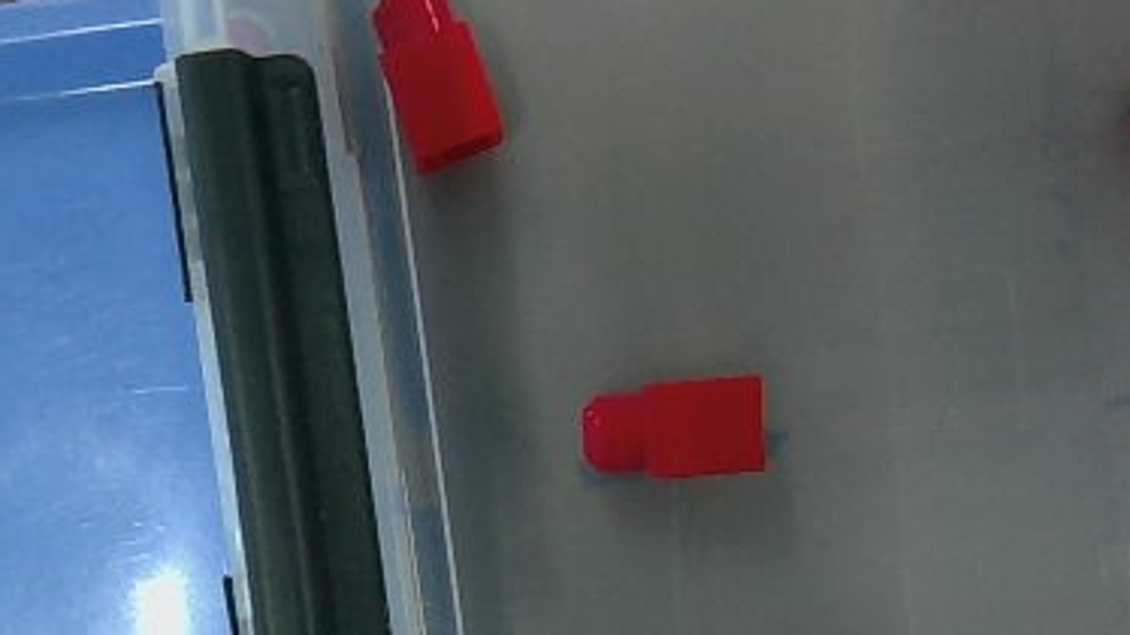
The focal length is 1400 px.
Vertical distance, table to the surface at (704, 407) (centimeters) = 4
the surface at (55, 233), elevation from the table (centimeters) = 0
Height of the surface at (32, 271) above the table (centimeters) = 0
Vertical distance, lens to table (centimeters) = 50
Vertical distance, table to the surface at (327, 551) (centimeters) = 17
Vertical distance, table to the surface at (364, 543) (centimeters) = 17
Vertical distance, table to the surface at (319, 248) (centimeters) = 17
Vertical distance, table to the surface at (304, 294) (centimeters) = 17
